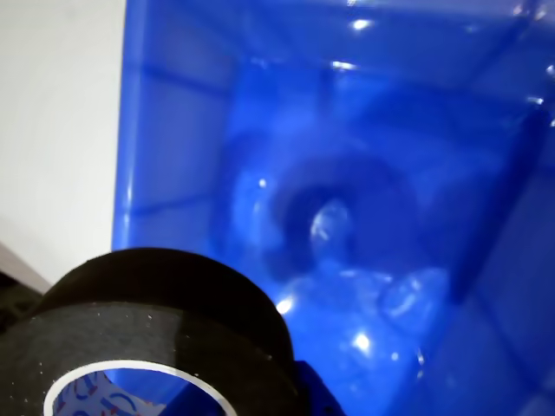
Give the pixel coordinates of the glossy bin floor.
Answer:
(391, 156)

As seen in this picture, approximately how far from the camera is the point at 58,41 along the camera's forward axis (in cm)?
18.2

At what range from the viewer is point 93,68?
0.576 feet

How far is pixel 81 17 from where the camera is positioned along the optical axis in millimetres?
168

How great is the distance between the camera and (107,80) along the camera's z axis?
17.3 cm

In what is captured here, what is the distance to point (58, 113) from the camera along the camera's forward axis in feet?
0.67

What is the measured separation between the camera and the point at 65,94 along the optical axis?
0.20 m

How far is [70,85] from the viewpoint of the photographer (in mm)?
190

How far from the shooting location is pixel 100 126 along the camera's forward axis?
190 mm
